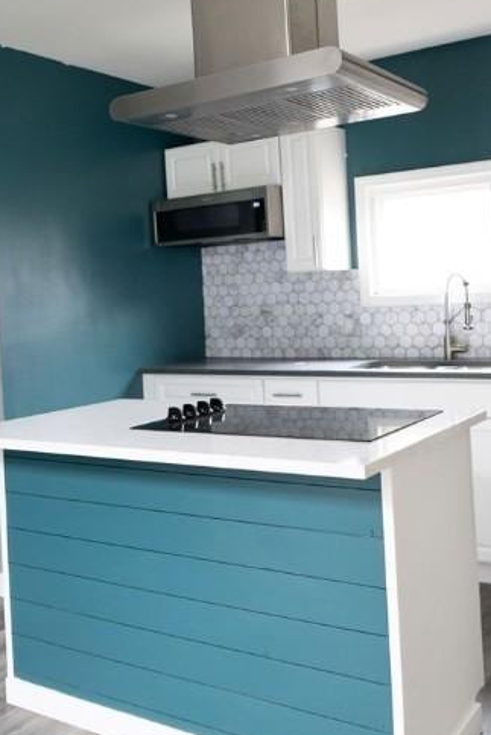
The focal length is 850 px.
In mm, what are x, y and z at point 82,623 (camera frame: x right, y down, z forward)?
(-521, 812, 2763)

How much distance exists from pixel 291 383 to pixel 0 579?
1.69m

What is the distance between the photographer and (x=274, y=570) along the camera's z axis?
7.68 feet

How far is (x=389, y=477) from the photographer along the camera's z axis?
2.13 metres

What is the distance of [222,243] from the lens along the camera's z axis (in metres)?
5.15

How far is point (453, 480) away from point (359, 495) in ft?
1.58

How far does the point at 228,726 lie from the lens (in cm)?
248

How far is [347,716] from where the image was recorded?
2259 millimetres

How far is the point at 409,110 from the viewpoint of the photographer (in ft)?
9.31

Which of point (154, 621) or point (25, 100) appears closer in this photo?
point (154, 621)

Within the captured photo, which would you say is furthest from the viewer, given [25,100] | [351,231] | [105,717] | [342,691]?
[351,231]

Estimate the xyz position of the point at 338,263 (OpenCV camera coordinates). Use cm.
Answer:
(52, -58, 471)

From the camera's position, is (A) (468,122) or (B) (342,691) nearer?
(B) (342,691)

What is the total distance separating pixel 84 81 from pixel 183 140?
0.98 metres

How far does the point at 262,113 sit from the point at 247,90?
27 cm

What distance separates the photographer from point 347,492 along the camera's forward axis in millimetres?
2207

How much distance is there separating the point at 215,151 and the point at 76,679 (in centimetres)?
311

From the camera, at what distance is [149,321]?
196 inches

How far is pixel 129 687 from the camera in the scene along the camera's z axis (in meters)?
2.67

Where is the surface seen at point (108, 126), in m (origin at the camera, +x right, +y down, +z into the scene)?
(-0.76, -1.35, 4.61)

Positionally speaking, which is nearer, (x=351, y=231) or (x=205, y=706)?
(x=205, y=706)

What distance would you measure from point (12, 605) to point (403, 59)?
3.39m

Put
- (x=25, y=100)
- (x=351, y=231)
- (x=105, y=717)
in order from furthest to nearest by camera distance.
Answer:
(x=351, y=231), (x=25, y=100), (x=105, y=717)
